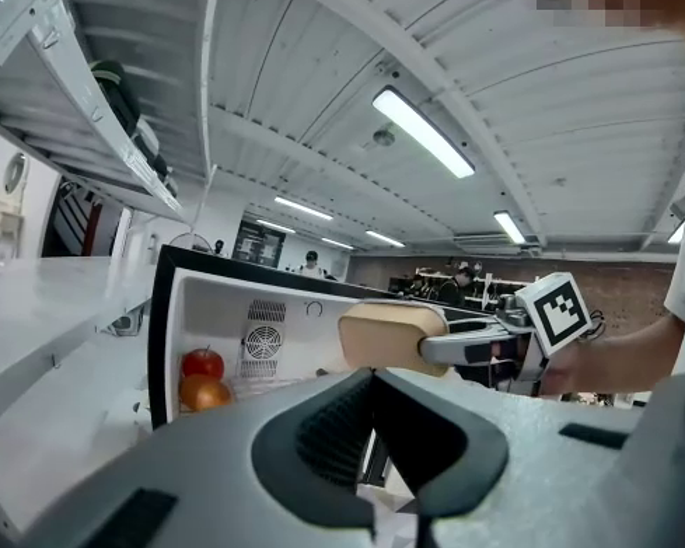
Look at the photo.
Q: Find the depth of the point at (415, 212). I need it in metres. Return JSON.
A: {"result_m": 3.71}
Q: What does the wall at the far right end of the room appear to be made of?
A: The wall appears to be made of brick.
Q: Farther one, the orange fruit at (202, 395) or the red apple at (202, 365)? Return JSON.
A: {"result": "red apple"}
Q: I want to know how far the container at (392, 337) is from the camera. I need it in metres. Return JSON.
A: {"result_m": 0.25}
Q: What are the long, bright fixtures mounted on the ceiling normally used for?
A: Lighting the room
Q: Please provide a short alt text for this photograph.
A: A wide-angle view from a gripper shows an open white bin holding fruit, with a second gripper grasping a tan object in a bright workshop.
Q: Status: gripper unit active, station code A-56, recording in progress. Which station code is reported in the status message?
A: A-56
